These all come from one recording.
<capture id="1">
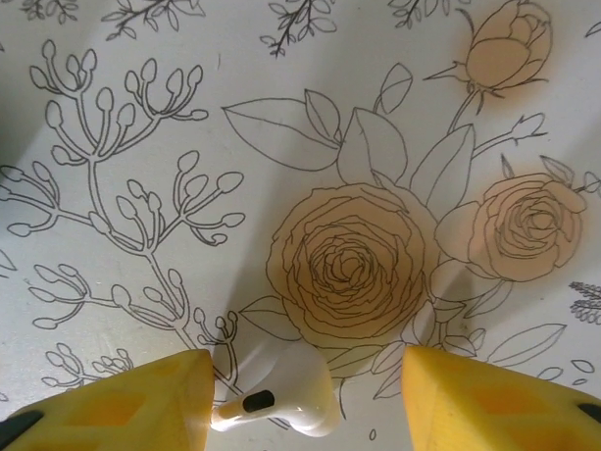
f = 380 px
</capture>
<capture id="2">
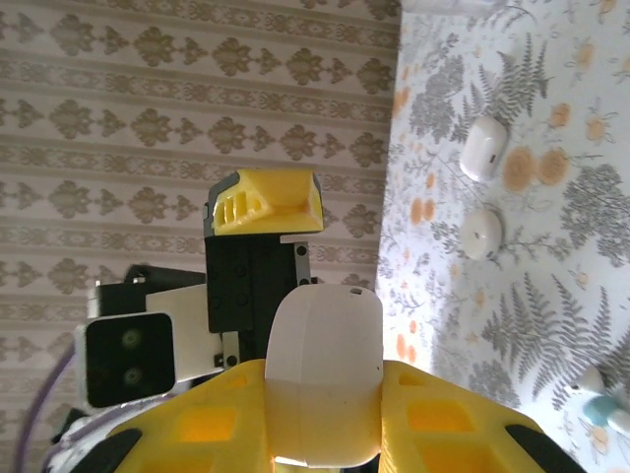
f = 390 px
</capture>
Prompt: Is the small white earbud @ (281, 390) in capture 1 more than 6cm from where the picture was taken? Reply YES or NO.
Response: YES

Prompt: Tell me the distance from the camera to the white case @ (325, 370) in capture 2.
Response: Looks like 8.3cm.

